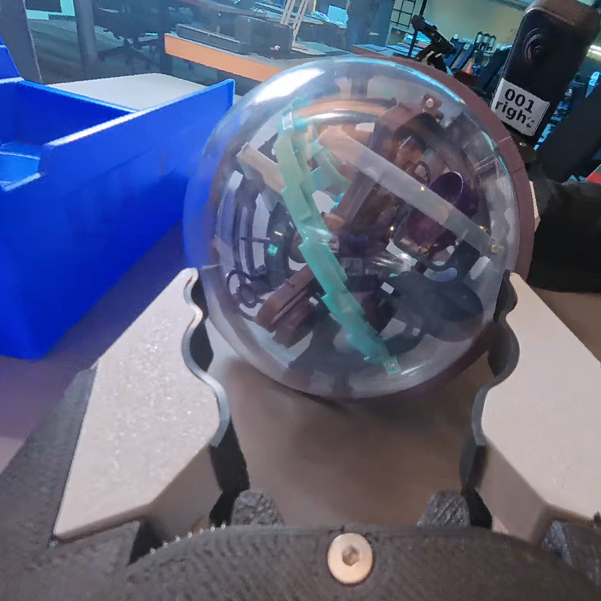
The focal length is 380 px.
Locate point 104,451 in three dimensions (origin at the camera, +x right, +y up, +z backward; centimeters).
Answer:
(-3.4, -2.7, -7.3)

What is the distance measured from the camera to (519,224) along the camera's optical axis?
125 mm

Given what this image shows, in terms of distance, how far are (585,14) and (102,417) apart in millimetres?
302

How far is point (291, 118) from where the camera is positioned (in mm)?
133

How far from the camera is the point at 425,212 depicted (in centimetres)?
12.0

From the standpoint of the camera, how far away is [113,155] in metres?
0.21

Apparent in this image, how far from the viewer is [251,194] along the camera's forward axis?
138mm

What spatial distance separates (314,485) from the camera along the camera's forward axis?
6.78 inches

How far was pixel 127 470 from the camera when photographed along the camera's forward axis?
0.07 meters

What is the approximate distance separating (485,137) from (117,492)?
0.14m

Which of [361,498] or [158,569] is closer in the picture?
[158,569]

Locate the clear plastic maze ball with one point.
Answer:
(353,230)

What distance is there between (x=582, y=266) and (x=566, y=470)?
0.39 m

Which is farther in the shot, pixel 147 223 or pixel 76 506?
pixel 147 223

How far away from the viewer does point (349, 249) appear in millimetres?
130

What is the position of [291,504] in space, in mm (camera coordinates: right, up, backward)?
(-2, -88, -165)

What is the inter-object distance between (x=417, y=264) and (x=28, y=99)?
17.20 inches

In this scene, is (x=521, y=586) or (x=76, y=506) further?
(x=76, y=506)
